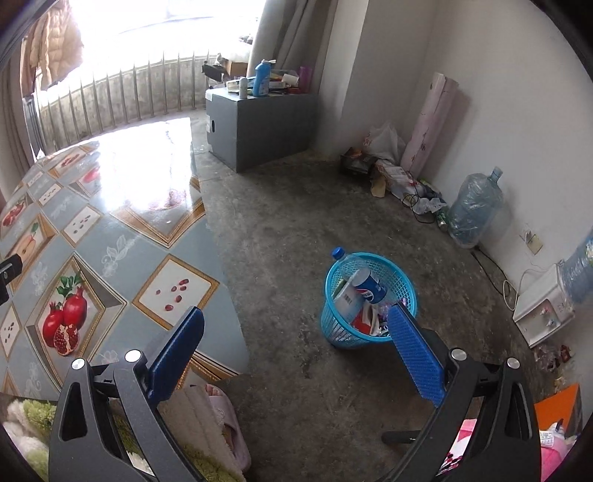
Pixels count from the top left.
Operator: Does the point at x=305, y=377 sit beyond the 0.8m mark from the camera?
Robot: No
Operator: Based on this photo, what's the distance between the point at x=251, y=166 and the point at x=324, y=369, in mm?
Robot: 1037mm
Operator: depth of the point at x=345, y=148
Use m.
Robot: 1.34m
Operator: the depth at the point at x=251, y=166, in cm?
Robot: 118cm
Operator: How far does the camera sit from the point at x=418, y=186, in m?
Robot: 1.16m
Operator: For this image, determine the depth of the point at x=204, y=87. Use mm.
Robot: 1778mm
